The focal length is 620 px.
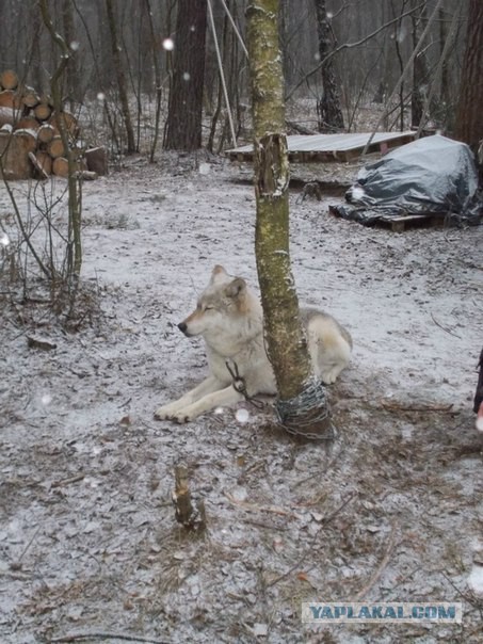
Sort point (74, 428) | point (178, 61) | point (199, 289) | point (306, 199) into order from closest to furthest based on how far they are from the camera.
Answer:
point (74, 428), point (199, 289), point (306, 199), point (178, 61)

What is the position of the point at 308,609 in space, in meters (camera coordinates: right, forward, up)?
(0.28, 2.57, -1.20)

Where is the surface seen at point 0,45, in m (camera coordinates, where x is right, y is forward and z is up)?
(-7.91, 20.22, 9.09)

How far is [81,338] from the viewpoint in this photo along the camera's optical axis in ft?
15.7

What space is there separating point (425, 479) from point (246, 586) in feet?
4.02

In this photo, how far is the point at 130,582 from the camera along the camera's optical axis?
2.63 meters

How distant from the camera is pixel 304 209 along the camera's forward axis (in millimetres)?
9258

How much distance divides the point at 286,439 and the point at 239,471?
380mm

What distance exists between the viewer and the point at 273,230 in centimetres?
313

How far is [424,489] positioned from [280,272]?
137 centimetres

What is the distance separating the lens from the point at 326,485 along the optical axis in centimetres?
323

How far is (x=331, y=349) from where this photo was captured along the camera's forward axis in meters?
4.27

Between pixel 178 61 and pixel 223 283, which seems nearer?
pixel 223 283

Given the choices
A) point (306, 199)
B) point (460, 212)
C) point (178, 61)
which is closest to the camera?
point (460, 212)

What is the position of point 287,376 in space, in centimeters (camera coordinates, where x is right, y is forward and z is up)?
(25, 339, -30)

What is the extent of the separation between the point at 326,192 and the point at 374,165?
57.4 inches

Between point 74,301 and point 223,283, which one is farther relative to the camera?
point 74,301

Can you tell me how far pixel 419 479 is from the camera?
10.9 feet

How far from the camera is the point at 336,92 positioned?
15672mm

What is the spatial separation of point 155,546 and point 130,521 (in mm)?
214

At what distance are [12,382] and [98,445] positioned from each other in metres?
1.01

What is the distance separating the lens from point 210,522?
9.61 ft

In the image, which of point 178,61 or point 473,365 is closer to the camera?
point 473,365
